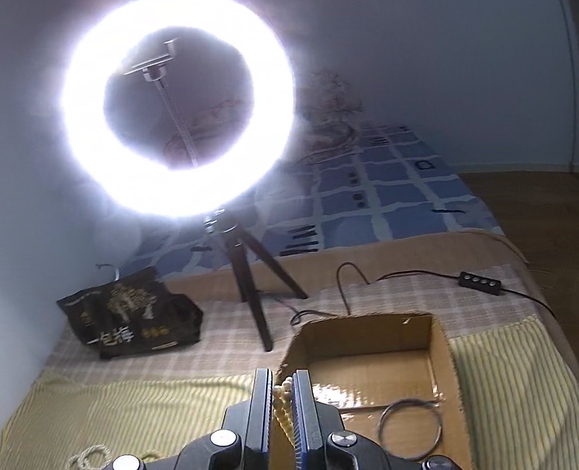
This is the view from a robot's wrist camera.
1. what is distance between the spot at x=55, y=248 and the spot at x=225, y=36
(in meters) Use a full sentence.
The distance of the spot at x=55, y=248 from the spot at x=225, y=36 is about 0.689 metres.
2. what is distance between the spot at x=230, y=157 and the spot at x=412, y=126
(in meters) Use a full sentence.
The distance of the spot at x=230, y=157 from the spot at x=412, y=126 is about 1.431 metres.
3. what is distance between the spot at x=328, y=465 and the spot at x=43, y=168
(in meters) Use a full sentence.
The distance of the spot at x=328, y=465 from the spot at x=43, y=168 is about 0.903 metres.
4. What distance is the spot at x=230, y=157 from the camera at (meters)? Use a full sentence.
The distance from the camera to the spot at x=230, y=157 comes out to 0.344 metres.
